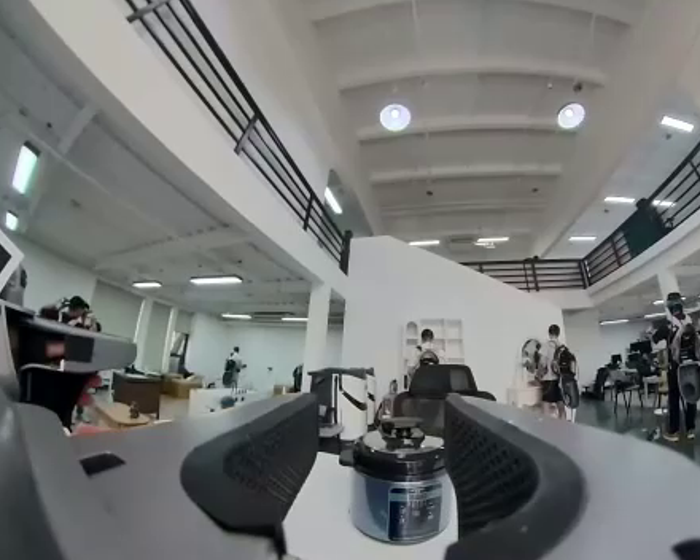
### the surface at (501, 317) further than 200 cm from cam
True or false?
true

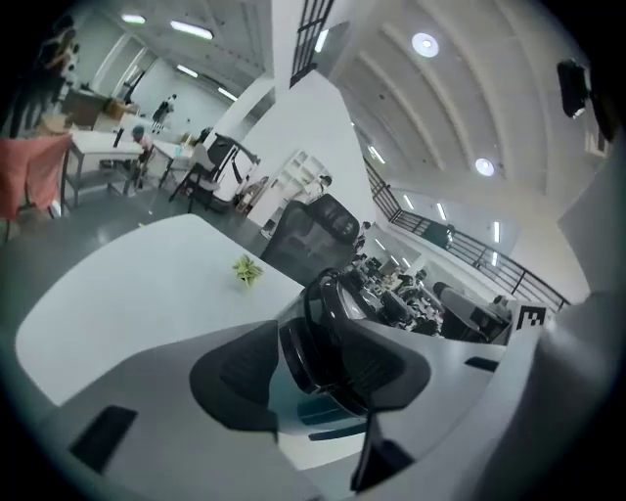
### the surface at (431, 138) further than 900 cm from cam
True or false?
false

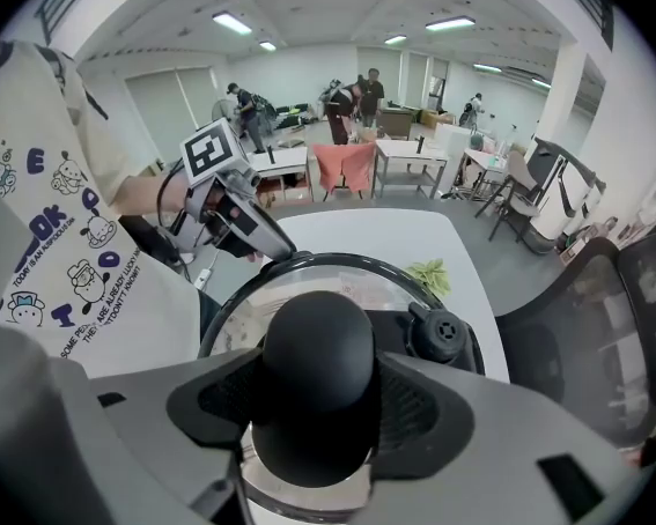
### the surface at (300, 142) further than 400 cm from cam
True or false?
false

